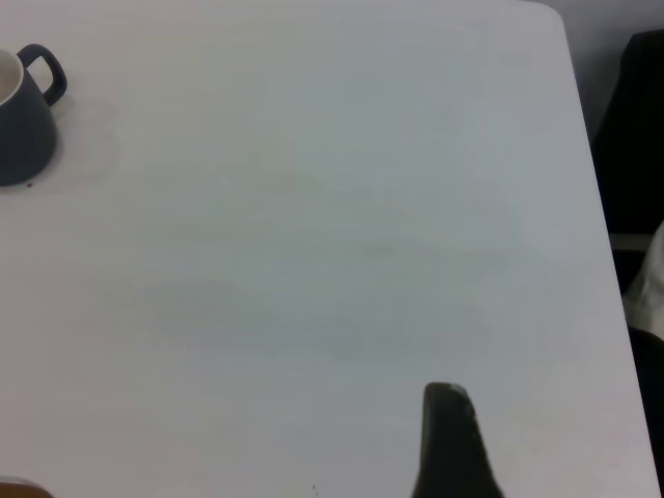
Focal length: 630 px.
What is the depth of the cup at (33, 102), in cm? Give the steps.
True size ≈ 10.9 cm
Edge pixels: (33, 45), (33, 175)
Size in the image = 175 - 45 = 130 px
Distance from the camera = focal length * true size / size in the image = 630 * 10.9 / 130 = 52.8 cm
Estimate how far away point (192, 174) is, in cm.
56.5
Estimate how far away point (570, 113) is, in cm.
63.4
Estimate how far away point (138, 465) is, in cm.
44.0
